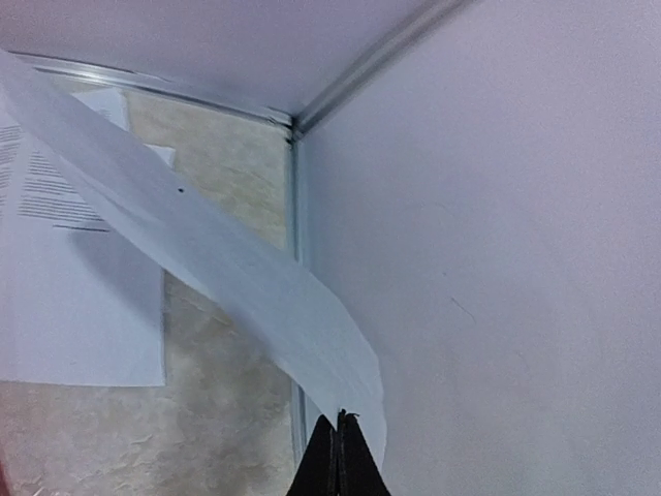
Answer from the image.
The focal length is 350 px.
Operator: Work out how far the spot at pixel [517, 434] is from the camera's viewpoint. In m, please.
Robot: approximately 0.243 meters
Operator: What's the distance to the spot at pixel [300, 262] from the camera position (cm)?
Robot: approximately 50.3 centimeters
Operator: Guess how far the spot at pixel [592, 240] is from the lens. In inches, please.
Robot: approximately 8.7 inches
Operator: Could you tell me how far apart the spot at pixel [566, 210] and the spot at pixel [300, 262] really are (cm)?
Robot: approximately 35.6 centimeters
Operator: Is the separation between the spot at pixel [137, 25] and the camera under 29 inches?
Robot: yes
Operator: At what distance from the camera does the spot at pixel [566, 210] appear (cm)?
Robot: approximately 24.0 centimeters
